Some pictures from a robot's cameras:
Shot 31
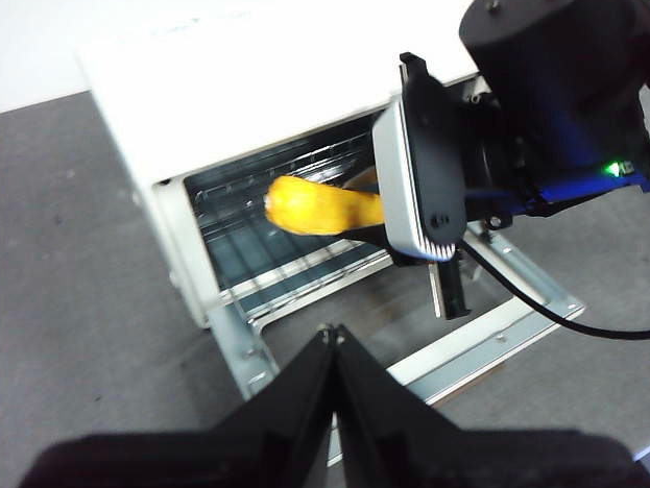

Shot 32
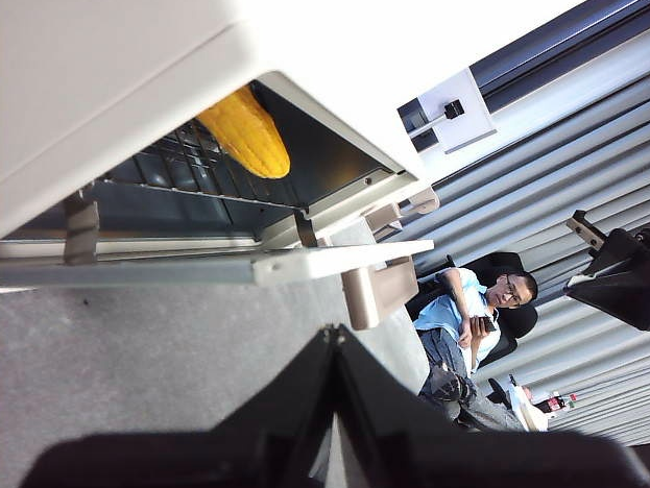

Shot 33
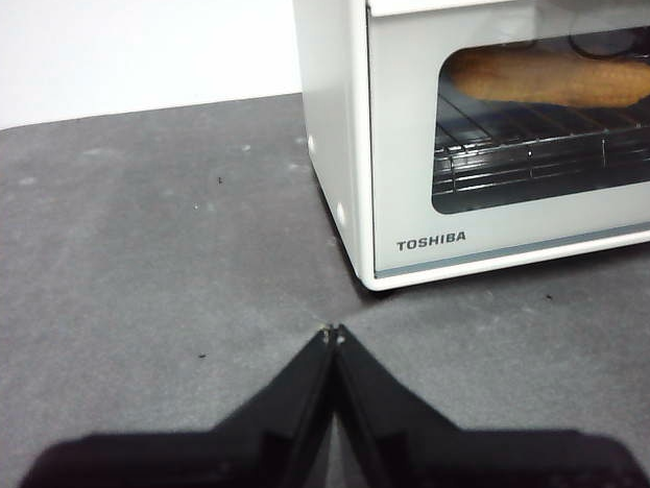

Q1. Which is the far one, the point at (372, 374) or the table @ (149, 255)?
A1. the table @ (149, 255)

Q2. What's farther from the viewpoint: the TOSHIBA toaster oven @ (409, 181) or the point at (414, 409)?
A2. the TOSHIBA toaster oven @ (409, 181)

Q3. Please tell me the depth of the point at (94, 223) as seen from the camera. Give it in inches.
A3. approximately 16.7 inches

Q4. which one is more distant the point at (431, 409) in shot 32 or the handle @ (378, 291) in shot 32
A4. the handle @ (378, 291) in shot 32

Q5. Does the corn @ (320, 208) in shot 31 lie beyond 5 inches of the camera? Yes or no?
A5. yes

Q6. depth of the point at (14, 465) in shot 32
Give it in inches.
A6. approximately 8.6 inches

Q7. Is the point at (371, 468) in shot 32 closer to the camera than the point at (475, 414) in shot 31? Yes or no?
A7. yes

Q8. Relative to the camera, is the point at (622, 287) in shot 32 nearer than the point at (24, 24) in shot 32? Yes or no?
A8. no

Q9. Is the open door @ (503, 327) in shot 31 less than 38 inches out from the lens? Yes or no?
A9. yes

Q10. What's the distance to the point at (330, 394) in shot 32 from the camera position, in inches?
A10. approximately 4.3 inches

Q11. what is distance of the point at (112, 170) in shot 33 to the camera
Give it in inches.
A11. approximately 20.4 inches

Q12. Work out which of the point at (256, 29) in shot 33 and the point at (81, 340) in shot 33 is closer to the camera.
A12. the point at (81, 340) in shot 33

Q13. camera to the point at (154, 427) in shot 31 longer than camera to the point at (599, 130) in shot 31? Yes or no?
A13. yes

